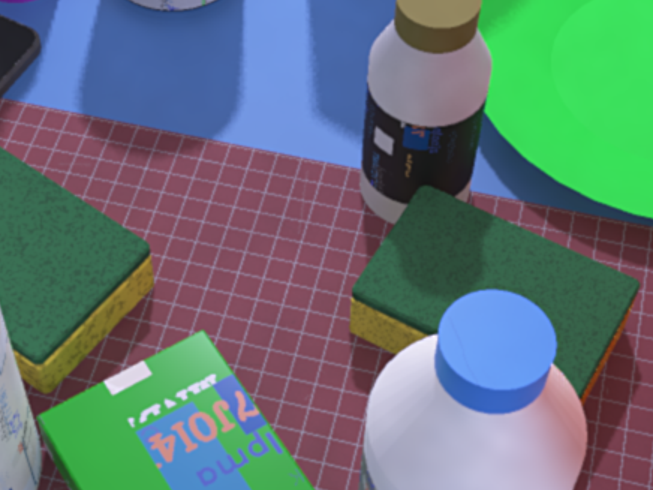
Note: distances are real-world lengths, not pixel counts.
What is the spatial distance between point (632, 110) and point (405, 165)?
12.3 cm

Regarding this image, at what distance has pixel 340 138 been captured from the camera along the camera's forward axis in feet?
1.953

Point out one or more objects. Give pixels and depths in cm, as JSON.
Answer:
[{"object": "box", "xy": [186, 477], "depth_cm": 47.3}, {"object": "sponge", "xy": [29, 250], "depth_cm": 52.2}, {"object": "bottle", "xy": [426, 93], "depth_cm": 50.5}]

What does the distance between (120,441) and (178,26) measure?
227 millimetres

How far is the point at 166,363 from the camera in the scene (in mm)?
499

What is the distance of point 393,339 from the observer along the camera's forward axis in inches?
20.63

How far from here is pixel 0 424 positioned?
437 mm

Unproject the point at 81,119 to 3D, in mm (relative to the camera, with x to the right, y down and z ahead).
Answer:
(-106, -55, 597)

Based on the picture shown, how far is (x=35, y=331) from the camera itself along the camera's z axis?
50.2cm

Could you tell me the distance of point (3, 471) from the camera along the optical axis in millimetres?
453

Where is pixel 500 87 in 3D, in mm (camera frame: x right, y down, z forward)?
(74, -67, 595)

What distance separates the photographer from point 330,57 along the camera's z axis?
62.2cm

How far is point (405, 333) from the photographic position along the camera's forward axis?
0.516 m
